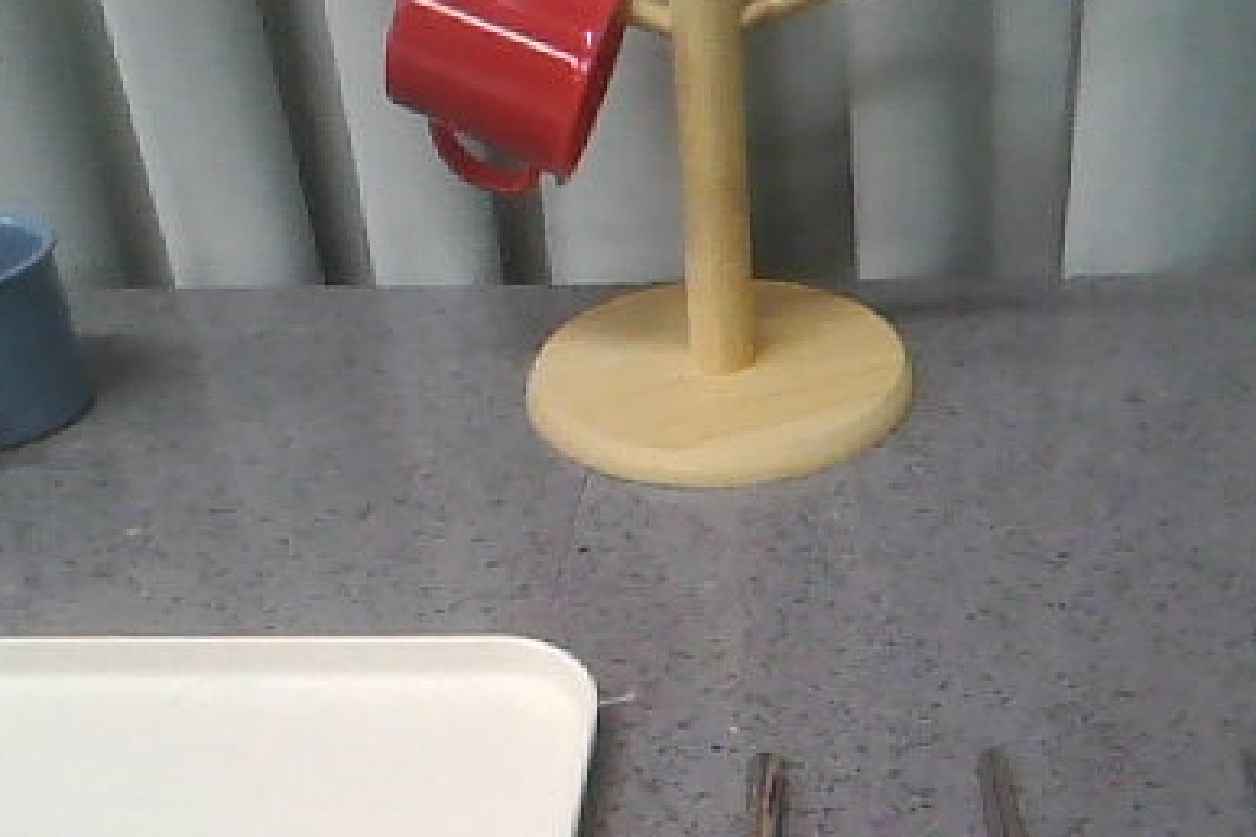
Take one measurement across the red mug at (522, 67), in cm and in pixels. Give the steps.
True span ≈ 7.0 cm
Edge pixels: (392, 21), (600, 95)
Span in pixels = √((600 − 392)² + (95 − 21)²) = 221 px
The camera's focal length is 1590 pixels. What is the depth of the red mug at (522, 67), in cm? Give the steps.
Distance from the camera = focal length × true span / span in pixels = 1590 × 7.0 / 221 = 50.4 cm
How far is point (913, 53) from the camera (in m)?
0.64
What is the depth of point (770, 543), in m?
0.54
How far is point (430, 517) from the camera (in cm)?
55.6
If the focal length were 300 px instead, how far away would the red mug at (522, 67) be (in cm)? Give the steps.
Distance from the camera = focal length × true span / span in pixels = 300 × 7.0 / 221 = 9.5 cm
